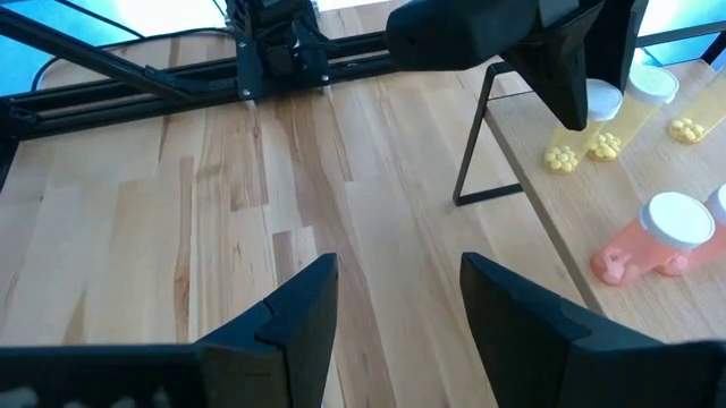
Swinging the camera left or right: which one points it more at the pink bottle at x=672, y=227?
Answer:
right
If this photo were flipped horizontally, would the yellow bottle at x=571, y=142 appear on the right or left side of the gripper?
Answer:
left
If this photo were flipped left-to-right, on which side would the yellow bottle at x=571, y=142 appear, left or right?
Answer:
left
